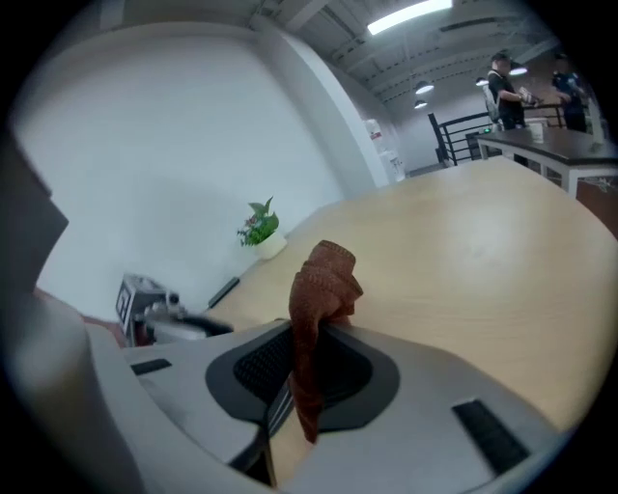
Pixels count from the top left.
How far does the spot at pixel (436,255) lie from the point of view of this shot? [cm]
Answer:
18.0cm
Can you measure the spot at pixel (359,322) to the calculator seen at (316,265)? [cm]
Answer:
Calculator not visible
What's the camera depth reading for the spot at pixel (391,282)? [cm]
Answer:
19.5cm
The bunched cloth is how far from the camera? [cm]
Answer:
9.6cm
